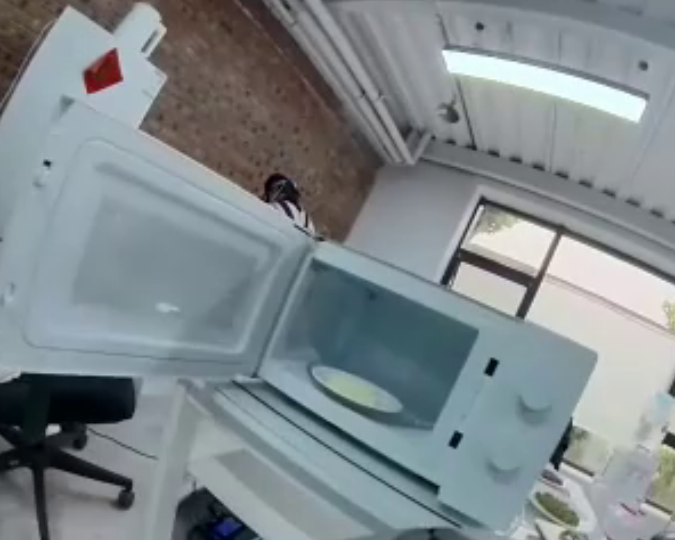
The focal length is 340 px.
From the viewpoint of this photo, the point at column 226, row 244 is 0.41 m away.
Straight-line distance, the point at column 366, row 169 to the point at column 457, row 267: 1.31 m.
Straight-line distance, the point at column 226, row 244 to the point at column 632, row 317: 3.21 m.
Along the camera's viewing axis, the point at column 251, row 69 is 2.22 m out.
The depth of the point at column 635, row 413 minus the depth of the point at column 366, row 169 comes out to -1.47 m.
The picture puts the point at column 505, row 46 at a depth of 1.86 m.
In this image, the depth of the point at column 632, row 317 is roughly 2.23 m.
